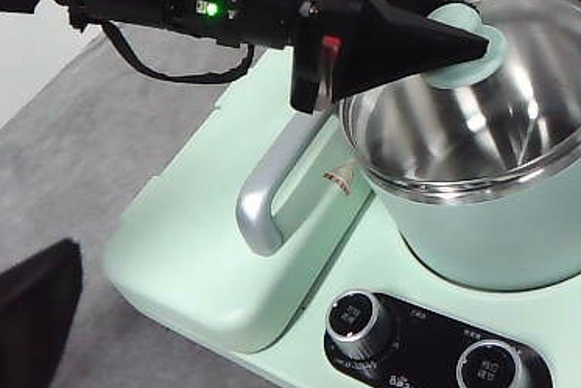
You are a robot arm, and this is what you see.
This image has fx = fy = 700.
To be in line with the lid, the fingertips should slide 106 millimetres right.
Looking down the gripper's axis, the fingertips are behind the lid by 241 millimetres.
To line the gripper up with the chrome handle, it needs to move 47 millimetres left.
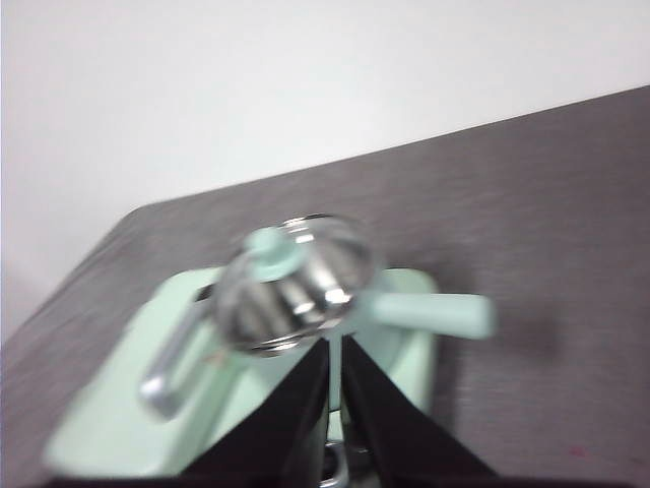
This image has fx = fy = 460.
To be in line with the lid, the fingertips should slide 34 millimetres left.
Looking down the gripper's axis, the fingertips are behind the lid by 232 millimetres.
